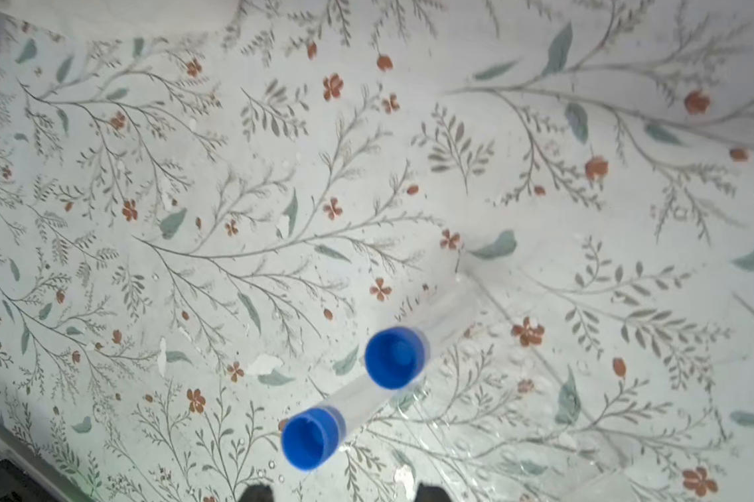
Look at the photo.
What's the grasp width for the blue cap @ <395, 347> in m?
0.016
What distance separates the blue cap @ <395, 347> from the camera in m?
0.122
